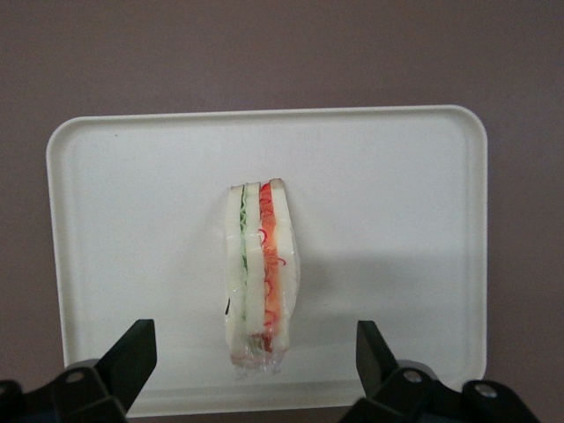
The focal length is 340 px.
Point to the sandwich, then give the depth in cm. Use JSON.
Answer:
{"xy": [260, 270], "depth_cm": 23.0}

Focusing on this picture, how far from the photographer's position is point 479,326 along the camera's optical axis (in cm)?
31.4

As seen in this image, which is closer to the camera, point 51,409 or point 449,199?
point 51,409

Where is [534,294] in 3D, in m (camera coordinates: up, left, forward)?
(-0.073, -0.232, 0.315)

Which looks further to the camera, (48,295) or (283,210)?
(48,295)

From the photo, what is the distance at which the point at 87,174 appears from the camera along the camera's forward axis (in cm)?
29.6

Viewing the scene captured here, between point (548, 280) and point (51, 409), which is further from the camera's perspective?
point (548, 280)

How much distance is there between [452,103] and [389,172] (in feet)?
0.27

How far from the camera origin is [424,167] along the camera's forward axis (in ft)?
1.00

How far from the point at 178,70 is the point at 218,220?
0.440ft

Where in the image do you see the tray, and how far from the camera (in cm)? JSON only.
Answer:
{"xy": [396, 194], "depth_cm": 30.5}

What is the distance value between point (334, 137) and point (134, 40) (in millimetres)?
192

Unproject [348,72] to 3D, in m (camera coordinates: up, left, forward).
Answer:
(0.125, -0.056, 0.297)

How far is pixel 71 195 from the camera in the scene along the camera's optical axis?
0.971 feet

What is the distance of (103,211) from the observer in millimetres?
299

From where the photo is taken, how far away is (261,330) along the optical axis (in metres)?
0.21

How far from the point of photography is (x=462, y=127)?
0.30 metres

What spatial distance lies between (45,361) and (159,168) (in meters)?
0.20

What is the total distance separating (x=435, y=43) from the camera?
0.30 metres
